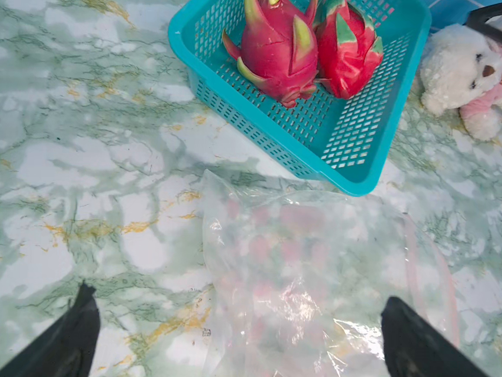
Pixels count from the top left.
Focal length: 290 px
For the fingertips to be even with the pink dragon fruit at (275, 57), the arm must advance 29.3 cm.
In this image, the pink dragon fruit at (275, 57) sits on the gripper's right.
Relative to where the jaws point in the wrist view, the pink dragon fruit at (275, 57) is 2.1 cm up.
